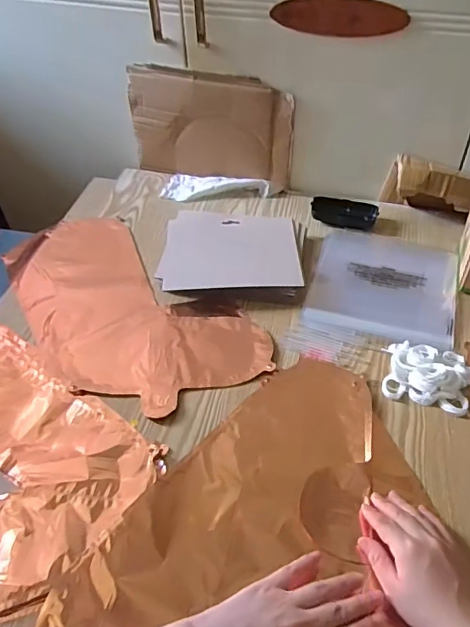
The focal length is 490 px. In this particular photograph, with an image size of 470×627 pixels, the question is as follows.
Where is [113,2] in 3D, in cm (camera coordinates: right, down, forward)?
(-28.9, -75.1, 127.4)

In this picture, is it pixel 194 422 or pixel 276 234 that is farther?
pixel 276 234

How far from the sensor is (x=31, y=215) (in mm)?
1281

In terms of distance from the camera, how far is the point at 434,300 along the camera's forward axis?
688 mm

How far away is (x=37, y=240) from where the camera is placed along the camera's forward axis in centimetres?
84.0

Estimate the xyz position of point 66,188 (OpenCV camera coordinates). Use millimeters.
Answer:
(-436, -324, 1355)

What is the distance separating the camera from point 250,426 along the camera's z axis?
0.548m

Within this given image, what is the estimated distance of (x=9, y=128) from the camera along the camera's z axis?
1.190 meters

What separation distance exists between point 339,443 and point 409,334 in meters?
0.208

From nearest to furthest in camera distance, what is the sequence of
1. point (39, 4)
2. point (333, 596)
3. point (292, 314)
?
point (333, 596) → point (292, 314) → point (39, 4)

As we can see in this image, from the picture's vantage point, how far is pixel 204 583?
431 mm

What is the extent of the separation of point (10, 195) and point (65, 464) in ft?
2.929

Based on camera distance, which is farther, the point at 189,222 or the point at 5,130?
the point at 5,130

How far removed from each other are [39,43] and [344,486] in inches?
46.71

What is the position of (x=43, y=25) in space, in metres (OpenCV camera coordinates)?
(-0.421, -0.639, 1.182)

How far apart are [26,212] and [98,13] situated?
1.659 ft

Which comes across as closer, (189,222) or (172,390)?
(172,390)

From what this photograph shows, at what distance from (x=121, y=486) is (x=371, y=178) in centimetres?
75.9

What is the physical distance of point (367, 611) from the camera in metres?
0.384

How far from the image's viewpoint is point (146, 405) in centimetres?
56.7

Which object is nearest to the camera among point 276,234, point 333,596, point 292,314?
point 333,596

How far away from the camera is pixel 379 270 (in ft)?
2.427

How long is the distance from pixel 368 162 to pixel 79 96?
772mm
